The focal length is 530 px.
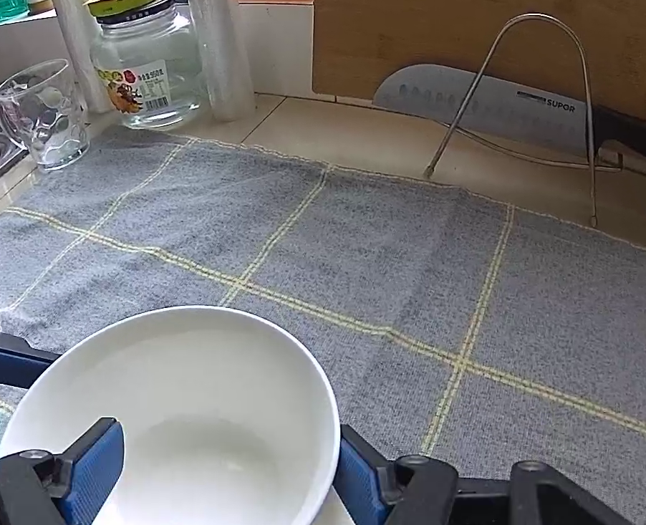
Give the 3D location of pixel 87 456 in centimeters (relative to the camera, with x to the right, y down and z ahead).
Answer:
(-4.9, 4.1, 9.9)

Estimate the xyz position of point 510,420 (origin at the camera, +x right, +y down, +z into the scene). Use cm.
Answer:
(10.5, 8.3, 27.1)

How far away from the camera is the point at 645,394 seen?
275 millimetres

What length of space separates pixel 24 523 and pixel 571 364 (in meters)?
0.306

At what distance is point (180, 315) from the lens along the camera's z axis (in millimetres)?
162

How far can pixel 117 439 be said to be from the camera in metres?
0.117

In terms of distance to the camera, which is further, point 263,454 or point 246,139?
point 246,139

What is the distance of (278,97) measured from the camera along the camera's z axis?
0.564 meters

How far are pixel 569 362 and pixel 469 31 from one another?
0.249 metres

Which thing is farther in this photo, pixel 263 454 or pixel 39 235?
pixel 39 235

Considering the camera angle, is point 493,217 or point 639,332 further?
point 493,217

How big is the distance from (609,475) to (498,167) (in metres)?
0.277

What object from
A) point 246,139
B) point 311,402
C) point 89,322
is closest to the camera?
point 311,402

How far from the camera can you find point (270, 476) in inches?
5.90

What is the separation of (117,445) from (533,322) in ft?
0.896

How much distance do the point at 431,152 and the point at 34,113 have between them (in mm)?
370

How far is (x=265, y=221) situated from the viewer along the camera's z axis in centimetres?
40.1

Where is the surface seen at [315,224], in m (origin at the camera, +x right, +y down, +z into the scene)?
(-0.005, -0.028, 0.397)

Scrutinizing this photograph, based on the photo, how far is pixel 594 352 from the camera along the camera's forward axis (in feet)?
0.986

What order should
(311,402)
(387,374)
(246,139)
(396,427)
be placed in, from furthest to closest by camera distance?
(246,139)
(387,374)
(396,427)
(311,402)

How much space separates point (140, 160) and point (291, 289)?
225 mm

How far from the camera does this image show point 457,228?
0.385m

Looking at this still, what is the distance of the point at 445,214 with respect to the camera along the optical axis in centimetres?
39.1
